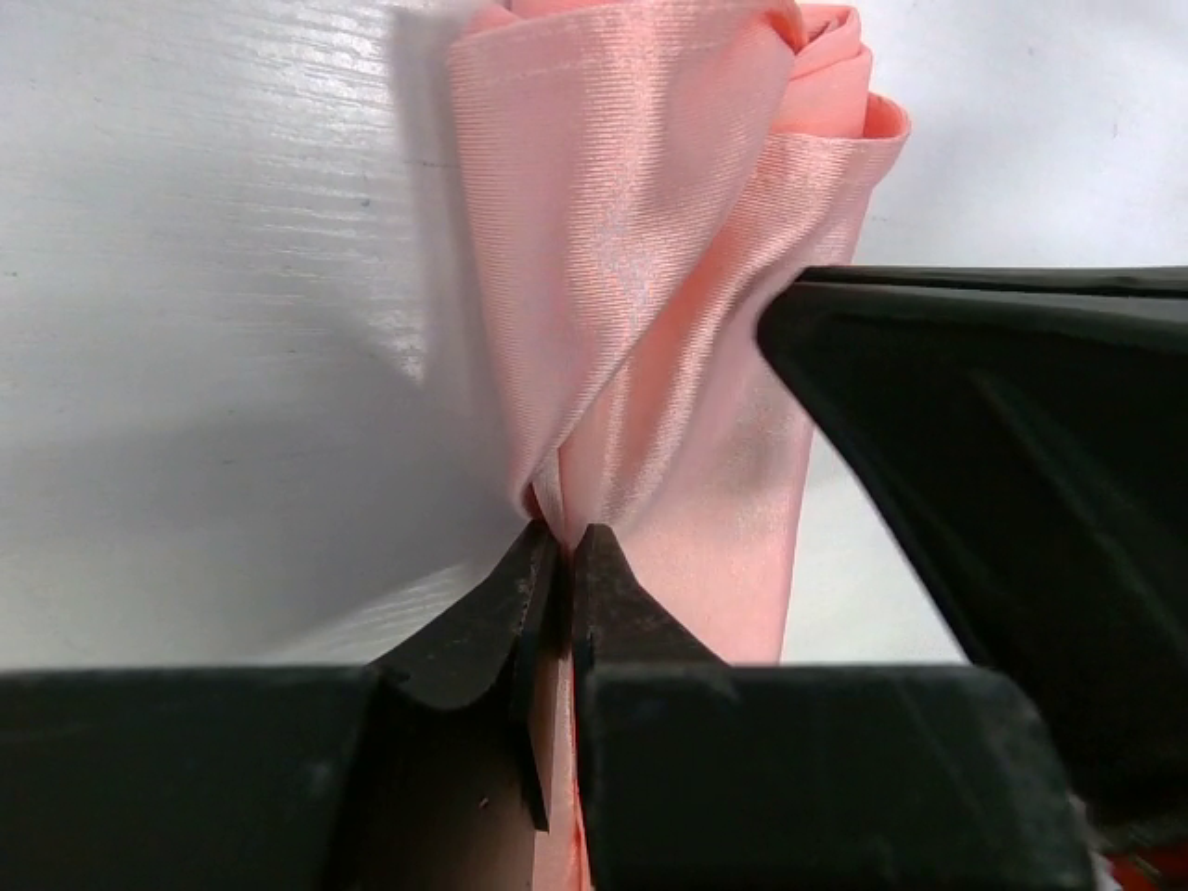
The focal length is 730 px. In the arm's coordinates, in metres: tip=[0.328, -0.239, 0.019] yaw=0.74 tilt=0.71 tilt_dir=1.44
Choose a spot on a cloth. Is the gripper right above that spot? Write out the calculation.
Cloth: at (671, 156)
Where the gripper would land: (546, 514)
Gap right in the image ≈ 0.006 m
Gap up in the image ≈ 0.073 m
Image right, in the arm's axes = (cos(yaw), sin(yaw)) = (cos(0.74), sin(0.74)) = (0.738, 0.674)
Image up, in the arm's axes = (-sin(yaw), cos(yaw)) = (-0.674, 0.738)
Move = gap right * image right + gap up * image up = 0.006 * (0.738, 0.674) + 0.073 * (-0.674, 0.738) = (-0.045, 0.058) m
New position = tip + move = (0.328, -0.239) + (-0.045, 0.058) = (0.283, -0.181) m
Length of the move = sqrt((-0.045)^2 + 0.058^2) = 0.073 m
Lined up (within 0.02 m)? 0.073 >= 0.02, so no
